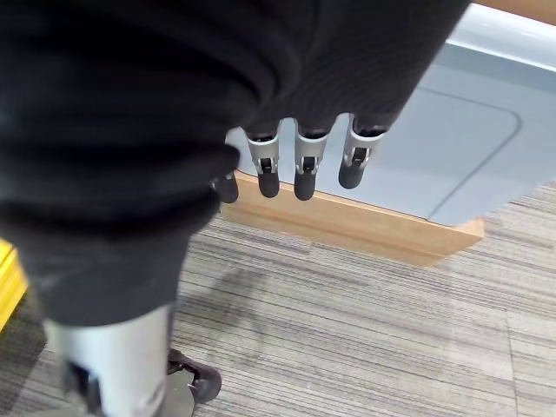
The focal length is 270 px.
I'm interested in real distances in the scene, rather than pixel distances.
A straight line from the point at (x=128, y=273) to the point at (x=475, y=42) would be 10.8 in long.
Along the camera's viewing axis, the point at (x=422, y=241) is 22.2 in out.
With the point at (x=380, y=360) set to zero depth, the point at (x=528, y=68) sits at -13.7 in.
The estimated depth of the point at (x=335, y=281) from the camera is 24.8 in.
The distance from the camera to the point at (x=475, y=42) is 7.9 in.
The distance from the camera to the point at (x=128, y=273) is 2.4 in.
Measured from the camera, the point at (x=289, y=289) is 24.2 in away.
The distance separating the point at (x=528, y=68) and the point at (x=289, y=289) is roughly 20.1 in.
